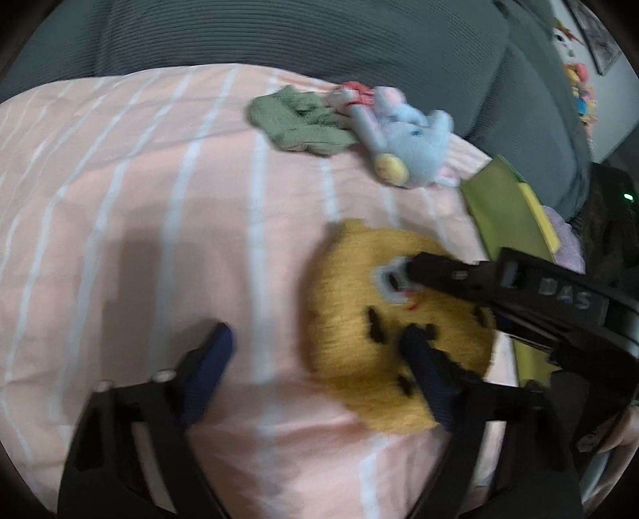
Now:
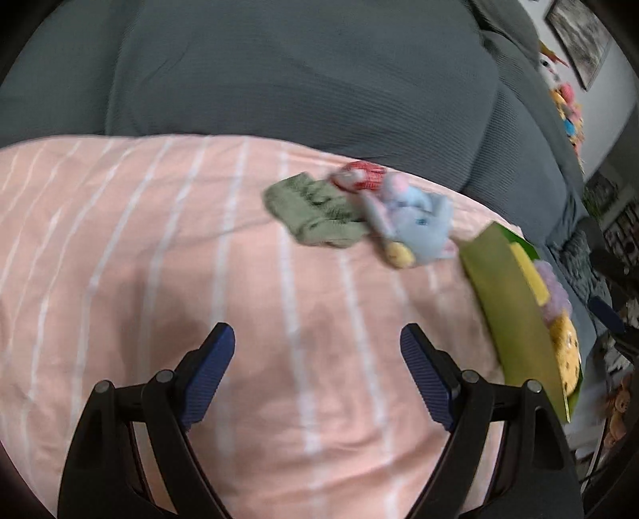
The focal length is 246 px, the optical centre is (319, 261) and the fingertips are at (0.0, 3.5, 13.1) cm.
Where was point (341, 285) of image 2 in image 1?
[320, 191]
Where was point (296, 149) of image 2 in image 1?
[287, 75]
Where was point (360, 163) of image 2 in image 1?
[352, 84]
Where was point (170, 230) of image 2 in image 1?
[144, 139]
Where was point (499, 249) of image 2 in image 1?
[505, 188]
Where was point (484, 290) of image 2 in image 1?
[488, 231]
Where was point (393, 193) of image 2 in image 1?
[385, 105]
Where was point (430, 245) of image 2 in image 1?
[425, 156]
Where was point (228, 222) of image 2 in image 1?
[204, 130]
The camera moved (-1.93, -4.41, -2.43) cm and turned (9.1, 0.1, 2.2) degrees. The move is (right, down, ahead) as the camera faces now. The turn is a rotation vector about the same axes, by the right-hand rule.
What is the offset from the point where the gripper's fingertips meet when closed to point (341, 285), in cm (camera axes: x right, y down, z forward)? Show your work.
Match in image 1: (320, 191)
Lens distortion: small
Without the rotation = (320, 191) rotated by (-9.1, -0.1, -2.2) degrees = (318, 232)
Shift in y = 232 - 285 = -53 px
Pixels from centre = 232 - 261 = -29 px
Depth = (focal length * move down - pixels from centre * move ahead) / shift = (246 * (-4.41) - (-29) * (-2.43)) / (-53) = (-1084.86 - 70.47) / (-53) = -1155.33 / (-53) = 21.8 cm
Right of the camera = (x - centre x) * depth / focal length = (341 - 319) * 21.8 / 246 = 1.9 cm
Down from the camera = (y - centre y) * depth / focal length = (285 - 261) * 21.8 / 246 = 2.1 cm
From the fingertips = (right, down, depth) - fingertips = (1.9, 2.1, 21.8) - (0.0, 3.5, 13.1) = (1.9, -1.4, 8.7) cm
Between the fingers? no
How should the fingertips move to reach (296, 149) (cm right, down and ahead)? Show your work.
Match in image 1: (287, 75)
Lens distortion: too large to triangulate
Depth ~ 30.9 cm
Right of the camera ~ -3.1 cm
Down from the camera ~ -15.3 cm
From the fingertips = (right, down, depth) - fingertips = (-3.1, -15.3, 30.9) - (0.0, 3.5, 13.1) = (-3.1, -18.8, 17.8) cm
Between the fingers? no
